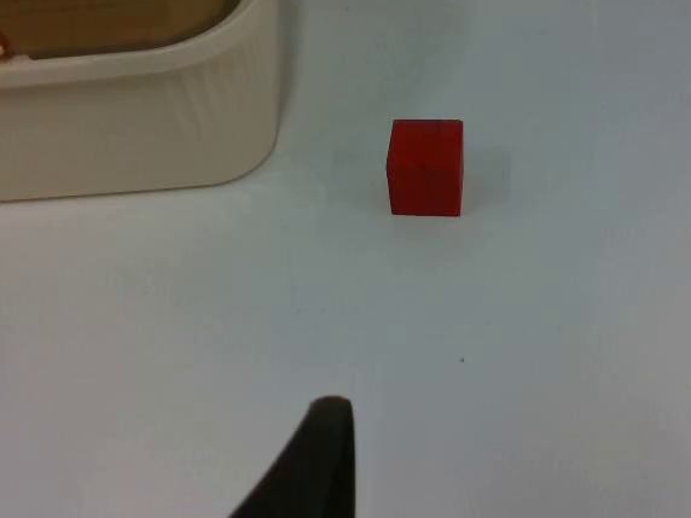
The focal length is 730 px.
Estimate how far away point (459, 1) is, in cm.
68.4
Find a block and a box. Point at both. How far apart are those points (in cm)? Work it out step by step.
Block: pixel (427, 166), depth ≈ 47.5 cm
Box: pixel (140, 106), depth ≈ 48.4 cm
Gap in the image plane ≈ 19.1 cm
Depth gap = 48.4 - 47.5 = 0.9 cm
Total distance = √(gap in the image plane² + depth gap²) = √(19.1² + 0.9²) = 19.1 cm
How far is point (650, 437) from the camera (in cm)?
39.7
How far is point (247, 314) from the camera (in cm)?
47.3
